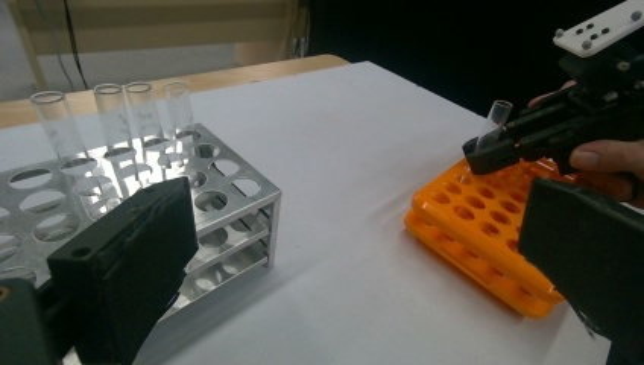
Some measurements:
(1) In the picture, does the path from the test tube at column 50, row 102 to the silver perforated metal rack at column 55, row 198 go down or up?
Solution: Down.
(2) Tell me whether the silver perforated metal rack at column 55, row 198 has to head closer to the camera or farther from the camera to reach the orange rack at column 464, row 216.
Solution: Farther.
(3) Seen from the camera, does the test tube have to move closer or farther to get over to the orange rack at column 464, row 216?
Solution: Farther.
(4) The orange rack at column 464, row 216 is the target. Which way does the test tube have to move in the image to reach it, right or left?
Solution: Right.
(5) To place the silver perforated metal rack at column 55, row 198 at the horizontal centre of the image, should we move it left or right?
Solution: Right.
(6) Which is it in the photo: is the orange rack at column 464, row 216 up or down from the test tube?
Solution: Down.
